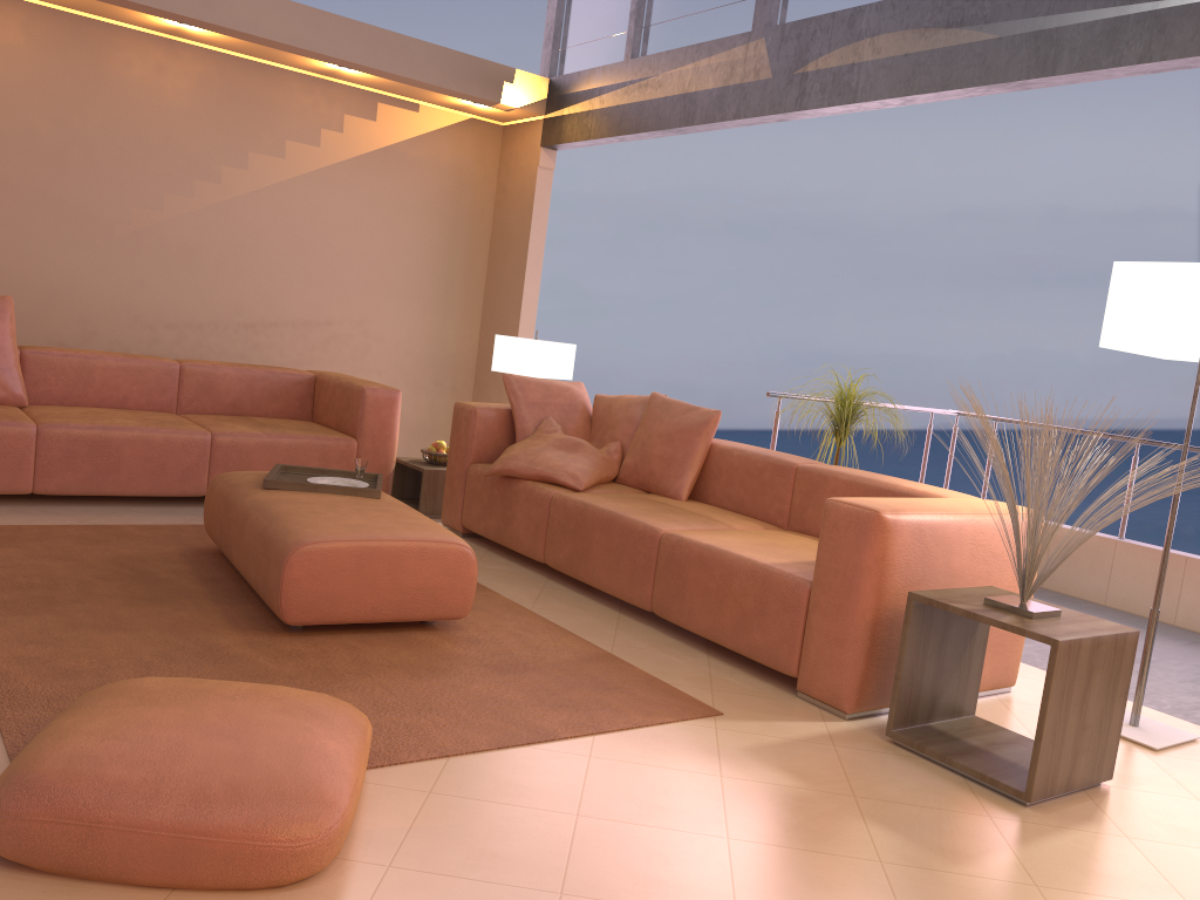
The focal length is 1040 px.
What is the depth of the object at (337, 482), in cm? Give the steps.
Opposite edges: (307, 478), (368, 484)
Physical span ~ 24.3 cm
Span in the image = sqrt((368 - 307)**2 + (484 - 478)**2) = 61 px
Depth = focal length * physical span / span in the image = 1040 * 24.3 / 61 = 414.3 cm
